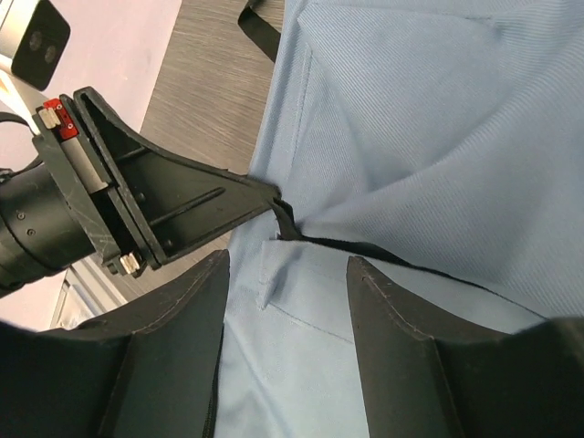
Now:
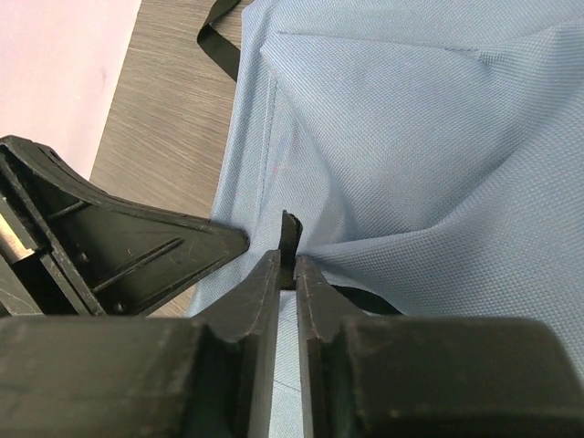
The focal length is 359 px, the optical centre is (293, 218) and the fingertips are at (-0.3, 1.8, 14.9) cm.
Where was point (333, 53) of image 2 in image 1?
[360, 19]
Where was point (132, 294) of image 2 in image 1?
[180, 232]
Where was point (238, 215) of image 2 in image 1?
[272, 172]
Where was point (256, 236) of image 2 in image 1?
[287, 191]
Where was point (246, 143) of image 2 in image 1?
[283, 107]
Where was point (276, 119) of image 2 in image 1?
[309, 85]
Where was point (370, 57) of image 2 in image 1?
[391, 23]
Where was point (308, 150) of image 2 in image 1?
[335, 111]
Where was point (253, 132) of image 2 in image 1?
[289, 98]
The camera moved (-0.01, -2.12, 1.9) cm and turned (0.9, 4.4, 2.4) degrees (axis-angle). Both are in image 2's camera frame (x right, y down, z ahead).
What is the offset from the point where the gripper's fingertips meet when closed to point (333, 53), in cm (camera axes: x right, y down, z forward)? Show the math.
In image 1: (360, 19)
Lens distortion: small
Without the rotation = (360, 19) rotated by (-0.9, -4.4, -2.4) degrees = (323, 26)
Shift in y = 26 - 53 = -27 px
Pixels from centre = 26 - 218 = -192 px
Depth = (focal length * move down - pixels from centre * move ahead) / shift = (359 * (-2.12) - (-192) * 1.9) / (-27) = (-761.08 - (-364.8)) / (-27) = -396.28 / (-27) = 14.7 cm
Right of the camera = (x - centre x) * depth / focal length = (333 - 293) * 14.7 / 359 = 1.6 cm
Down from the camera = (y - centre y) * depth / focal length = (53 - 218) * 14.7 / 359 = -6.8 cm
From the fingertips = (right, down, depth) - fingertips = (1.6, -6.8, 14.7) - (-0.3, 1.8, 14.9) = (1.9, -8.6, -0.2) cm
If I closed now, would that point be between the fingertips? no
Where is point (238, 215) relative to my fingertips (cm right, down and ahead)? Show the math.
In image 1: (272, 172)
Lens distortion: small
Without the rotation = (272, 172) rotated by (-0.9, -4.4, -2.4) degrees = (242, 179)
Shift in y = 179 - 215 = -36 px
Pixels from centre = 179 - 218 = -39 px
Depth = (focal length * move down - pixels from centre * move ahead) / shift = (359 * (-2.12) - (-39) * 1.9) / (-36) = (-761.08 - (-74.1)) / (-36) = -686.98 / (-36) = 19.1 cm
Right of the camera = (x - centre x) * depth / focal length = (238 - 293) * 19.1 / 359 = -2.9 cm
Down from the camera = (y - centre y) * depth / focal length = (215 - 218) * 19.1 / 359 = -0.2 cm
From the fingertips = (right, down, depth) - fingertips = (-2.9, -0.2, 19.1) - (-0.3, 1.8, 14.9) = (-2.6, -2.0, 4.2) cm
If I closed now, would that point be between the fingertips? no
